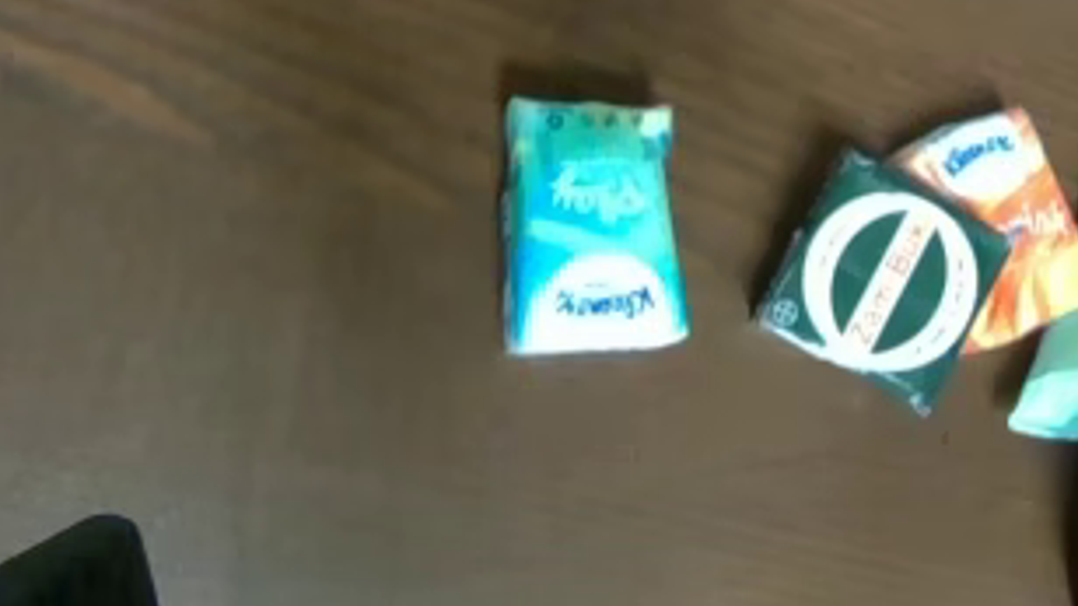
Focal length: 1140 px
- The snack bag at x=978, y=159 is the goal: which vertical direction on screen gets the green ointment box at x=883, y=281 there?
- up
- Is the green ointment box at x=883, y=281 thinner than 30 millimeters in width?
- nope
